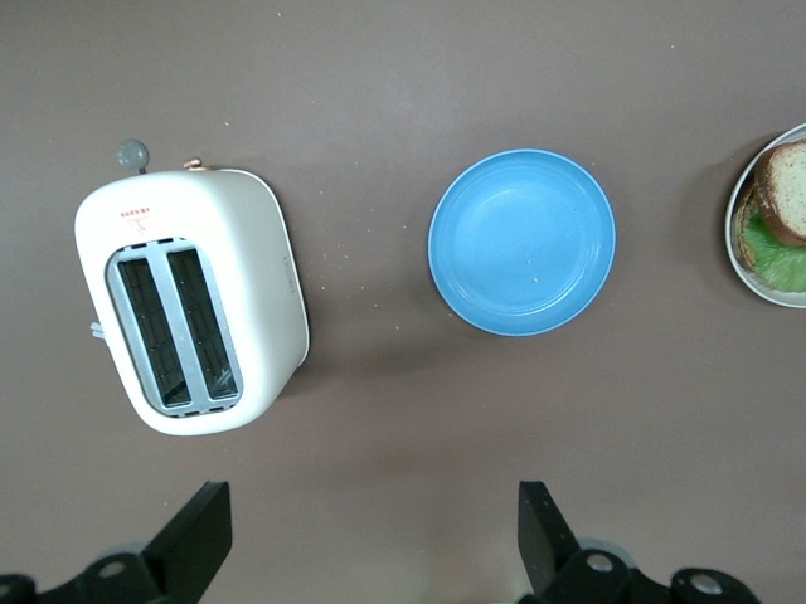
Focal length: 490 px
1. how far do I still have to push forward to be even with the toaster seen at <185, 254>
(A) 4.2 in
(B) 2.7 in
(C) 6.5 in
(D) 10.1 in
(D)
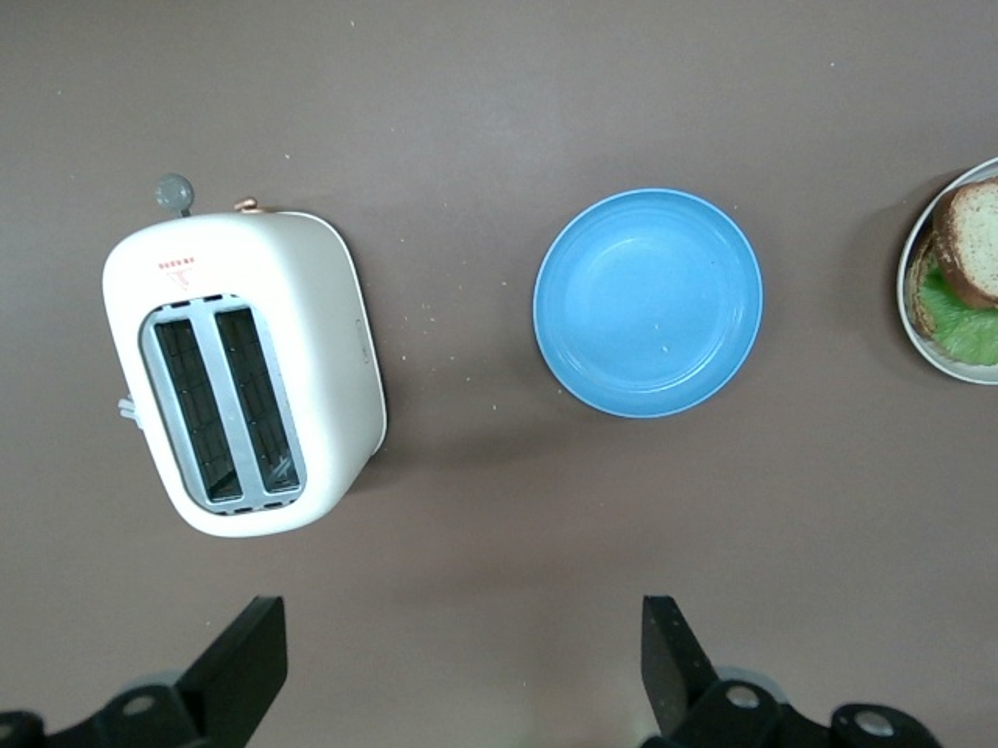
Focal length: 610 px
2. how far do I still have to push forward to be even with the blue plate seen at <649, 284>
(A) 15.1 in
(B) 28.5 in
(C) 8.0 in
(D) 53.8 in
(A)
